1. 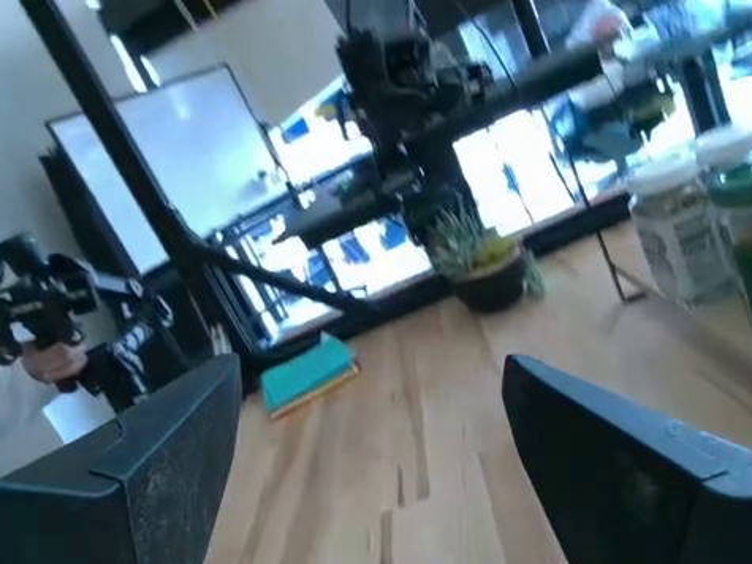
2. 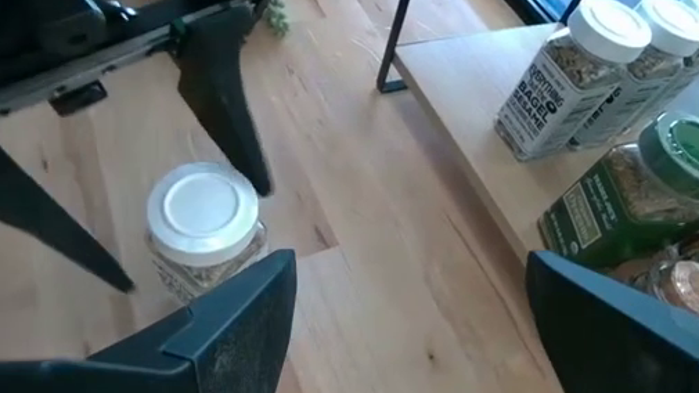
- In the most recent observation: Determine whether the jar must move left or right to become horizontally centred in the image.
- Left.
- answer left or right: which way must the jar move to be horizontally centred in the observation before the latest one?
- Left.
